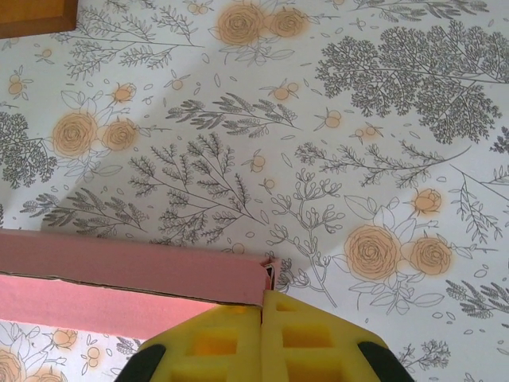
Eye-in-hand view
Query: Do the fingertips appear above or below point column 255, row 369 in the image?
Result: above
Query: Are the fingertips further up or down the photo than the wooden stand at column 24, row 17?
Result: down
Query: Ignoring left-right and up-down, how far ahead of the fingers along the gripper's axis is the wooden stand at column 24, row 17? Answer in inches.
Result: 10 in
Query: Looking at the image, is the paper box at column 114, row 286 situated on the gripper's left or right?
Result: left
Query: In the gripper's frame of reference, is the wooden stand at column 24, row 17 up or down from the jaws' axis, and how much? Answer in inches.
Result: up by 4 in
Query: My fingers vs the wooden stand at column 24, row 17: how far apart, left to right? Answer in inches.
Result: left by 8 in
